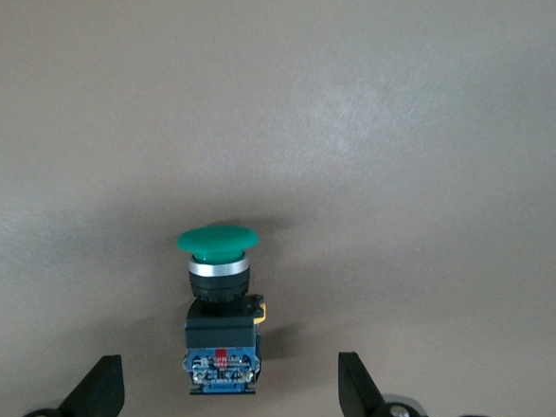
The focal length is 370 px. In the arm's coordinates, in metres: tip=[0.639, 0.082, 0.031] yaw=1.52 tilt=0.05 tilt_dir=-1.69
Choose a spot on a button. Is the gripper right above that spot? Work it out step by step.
Button: pixel (220, 292)
Spot straight below the gripper: (233, 348)
Offset right in the image ≈ -0.006 m
Offset up in the image ≈ 0.027 m
Image right, in the arm's axes = (cos(yaw), sin(yaw)) = (cos(1.52), sin(1.52)) = (0.051, 0.999)
Image up, in the arm's axes = (-sin(yaw), cos(yaw)) = (-0.999, 0.051)
Move = offset right * image right + offset up * image up = -0.006 * (0.051, 0.999) + 0.027 * (-0.999, 0.051) = (-0.027, -0.005) m
Target = tip + move = (0.639, 0.082) + (-0.027, -0.005) = (0.612, 0.077) m
Length of the move = sqrt((-0.027)^2 + (-0.005)^2) = 0.027 m
Lined up (within 0.02 m)? 0.027 >= 0.02, so no
